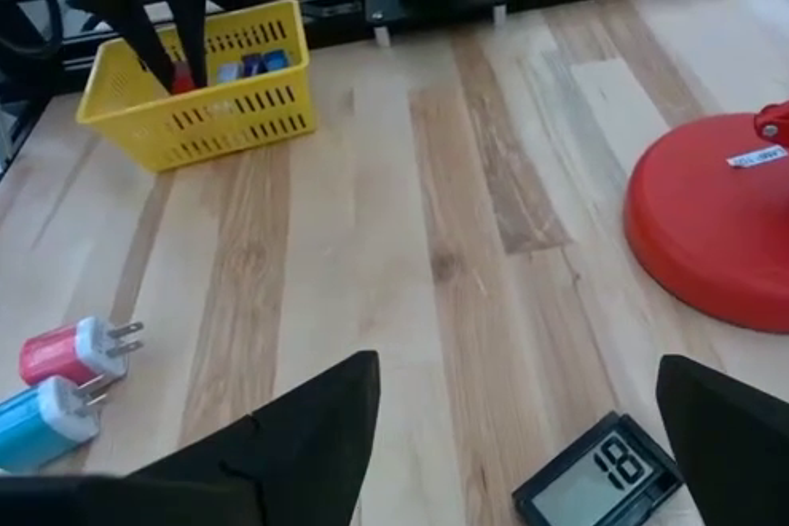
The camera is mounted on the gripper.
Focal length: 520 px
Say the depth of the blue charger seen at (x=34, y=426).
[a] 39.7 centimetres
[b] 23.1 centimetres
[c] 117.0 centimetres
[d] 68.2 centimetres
[b] 23.1 centimetres
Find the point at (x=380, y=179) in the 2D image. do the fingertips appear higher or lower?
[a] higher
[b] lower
[b] lower
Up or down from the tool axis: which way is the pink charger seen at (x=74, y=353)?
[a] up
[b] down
[b] down
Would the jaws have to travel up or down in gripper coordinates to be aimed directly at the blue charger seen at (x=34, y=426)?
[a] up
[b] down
[b] down
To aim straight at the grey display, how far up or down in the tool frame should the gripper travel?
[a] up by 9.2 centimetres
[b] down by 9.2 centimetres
[b] down by 9.2 centimetres
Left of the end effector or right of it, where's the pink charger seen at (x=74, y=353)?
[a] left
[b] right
[a] left
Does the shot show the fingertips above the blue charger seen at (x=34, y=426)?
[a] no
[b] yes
[b] yes
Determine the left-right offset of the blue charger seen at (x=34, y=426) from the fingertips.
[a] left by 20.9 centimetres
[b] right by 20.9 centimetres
[a] left by 20.9 centimetres
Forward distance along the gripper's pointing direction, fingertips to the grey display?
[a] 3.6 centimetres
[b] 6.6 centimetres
[b] 6.6 centimetres
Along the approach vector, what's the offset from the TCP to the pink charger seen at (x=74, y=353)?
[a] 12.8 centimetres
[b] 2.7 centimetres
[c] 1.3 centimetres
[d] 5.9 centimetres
[a] 12.8 centimetres
